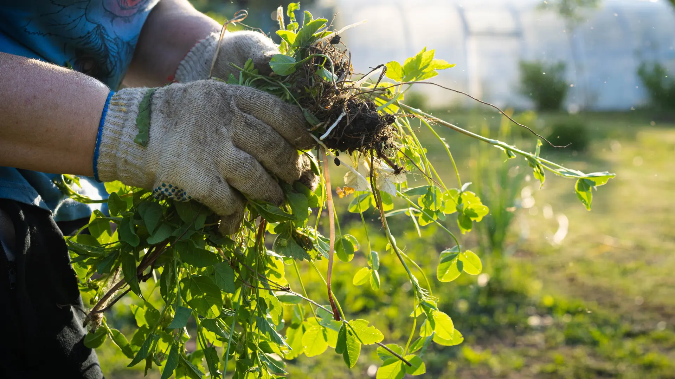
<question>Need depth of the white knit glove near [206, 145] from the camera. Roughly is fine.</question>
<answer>~69 centimetres.</answer>
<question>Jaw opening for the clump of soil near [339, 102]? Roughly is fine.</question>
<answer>~6 centimetres.</answer>
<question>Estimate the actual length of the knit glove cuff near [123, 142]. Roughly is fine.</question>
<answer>~9 centimetres.</answer>
